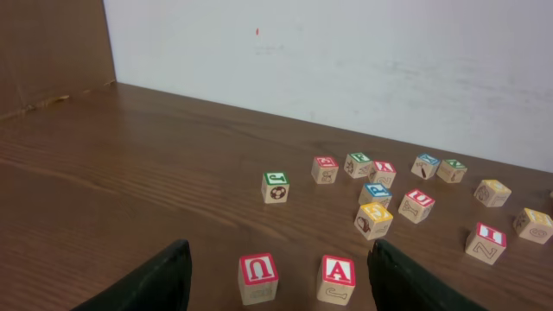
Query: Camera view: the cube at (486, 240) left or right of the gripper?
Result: It's right for the cube at (486, 240).
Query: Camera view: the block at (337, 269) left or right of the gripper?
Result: It's right for the block at (337, 269).
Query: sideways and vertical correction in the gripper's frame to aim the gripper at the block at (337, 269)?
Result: Move 56 mm to the right and 138 mm down.
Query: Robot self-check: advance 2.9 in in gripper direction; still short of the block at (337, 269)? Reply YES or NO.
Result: YES
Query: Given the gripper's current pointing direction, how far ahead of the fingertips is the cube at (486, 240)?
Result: About 176 mm.
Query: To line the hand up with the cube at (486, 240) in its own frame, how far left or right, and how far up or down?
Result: To center the cube at (486, 240) on the tool axis, the gripper moves 242 mm to the right and 158 mm down.
